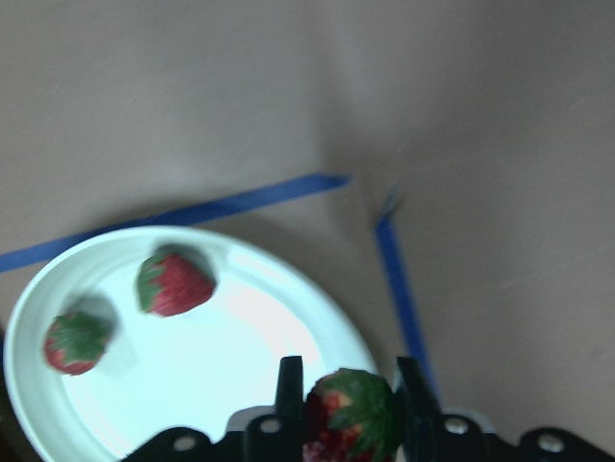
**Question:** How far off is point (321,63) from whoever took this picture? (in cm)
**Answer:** 21.1

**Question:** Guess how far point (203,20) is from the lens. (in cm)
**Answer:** 21.1

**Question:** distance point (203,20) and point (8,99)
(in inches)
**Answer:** 4.1

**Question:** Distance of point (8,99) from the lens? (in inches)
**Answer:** 9.0

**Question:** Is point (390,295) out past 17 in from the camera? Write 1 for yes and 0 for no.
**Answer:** 0

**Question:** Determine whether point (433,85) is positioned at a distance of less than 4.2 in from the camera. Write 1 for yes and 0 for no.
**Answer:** 0

